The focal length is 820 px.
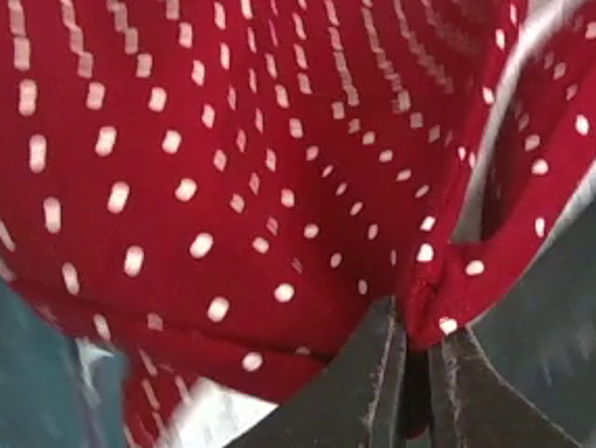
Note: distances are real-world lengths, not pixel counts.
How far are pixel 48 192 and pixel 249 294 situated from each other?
2.39 inches

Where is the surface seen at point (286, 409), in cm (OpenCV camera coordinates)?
(-0.1, 2.1, 9.3)

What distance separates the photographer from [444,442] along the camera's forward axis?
87 millimetres

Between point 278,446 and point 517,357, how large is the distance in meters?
0.355

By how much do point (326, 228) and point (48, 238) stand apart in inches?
2.86

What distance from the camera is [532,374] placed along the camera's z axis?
1.381 ft

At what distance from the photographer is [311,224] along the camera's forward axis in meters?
0.234

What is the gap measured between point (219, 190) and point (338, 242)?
3.7cm

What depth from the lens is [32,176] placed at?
23.0 centimetres

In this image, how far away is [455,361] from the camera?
109 millimetres

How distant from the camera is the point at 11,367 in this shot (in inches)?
10.88

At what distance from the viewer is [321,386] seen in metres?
0.100

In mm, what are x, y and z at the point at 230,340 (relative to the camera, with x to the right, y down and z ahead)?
(-16, 29, 211)

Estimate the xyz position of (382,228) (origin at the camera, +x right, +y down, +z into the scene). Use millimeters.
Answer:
(23, 1, 220)

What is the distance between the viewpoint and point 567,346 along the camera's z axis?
1.429ft

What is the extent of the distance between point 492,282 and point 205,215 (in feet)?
0.343

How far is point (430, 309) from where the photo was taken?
13.1 centimetres
